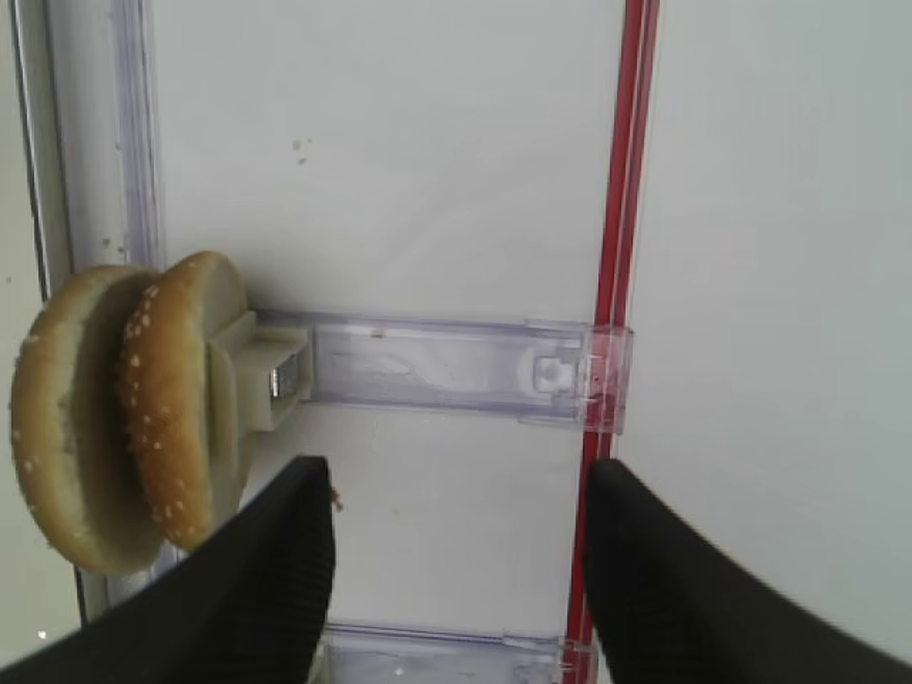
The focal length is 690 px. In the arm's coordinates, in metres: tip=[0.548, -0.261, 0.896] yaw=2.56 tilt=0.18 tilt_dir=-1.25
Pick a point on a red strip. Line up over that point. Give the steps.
Red strip: pixel (624, 141)
Where the gripper would land: (508, 318)
Offset right in the image ≈ 0.035 m
Offset up in the image ≈ 0.060 m
Image right, in the arm's axes = (cos(yaw), sin(yaw)) = (cos(2.56), sin(2.56)) = (-0.836, 0.549)
Image up, in the arm's axes = (-sin(yaw), cos(yaw)) = (-0.549, -0.836)
Move = offset right × image right + offset up × image up = 0.035 × (-0.836, 0.549) + 0.060 × (-0.549, -0.836) = (-0.062, -0.031) m
Goal = tip + move = (0.548, -0.261) + (-0.062, -0.031) = (0.486, -0.292) m
Distance to move = √((-0.062)² + (-0.031)²) = 0.069 m
Lined up to begin with (within 0.02 m)? 0.069 ≥ 0.02, so no
